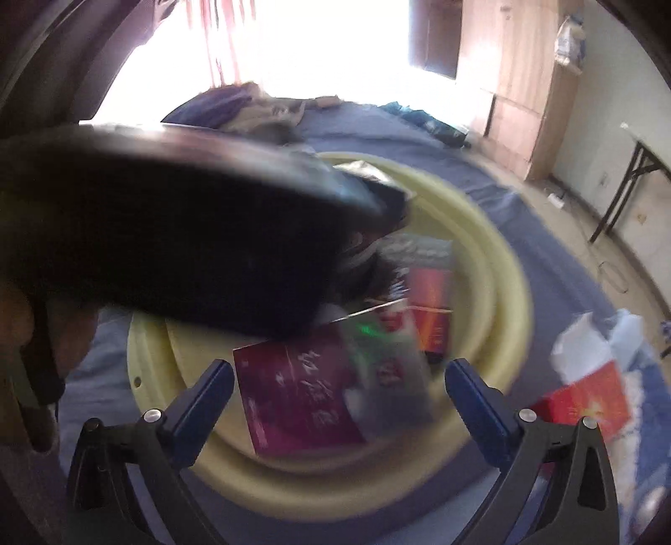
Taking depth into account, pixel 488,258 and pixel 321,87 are 1.962 metres apart.
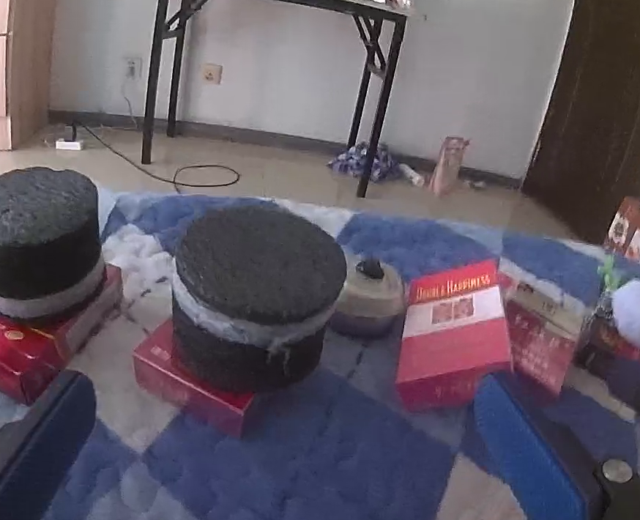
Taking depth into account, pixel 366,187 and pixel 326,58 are 0.626 metres apart.
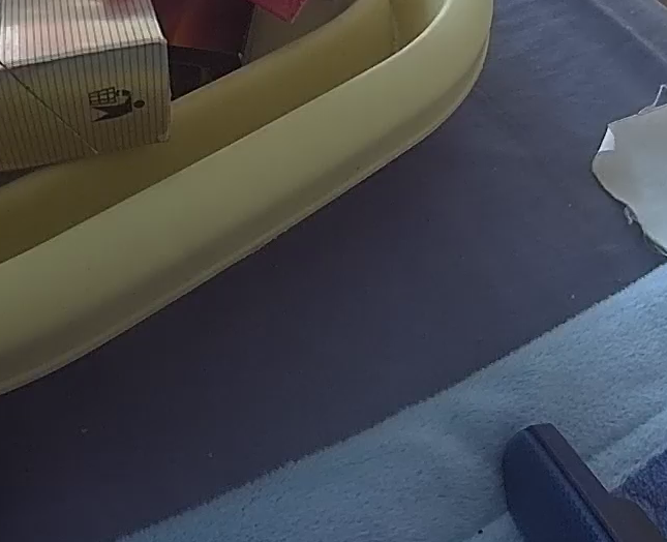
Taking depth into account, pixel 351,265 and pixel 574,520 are 0.089 metres apart.
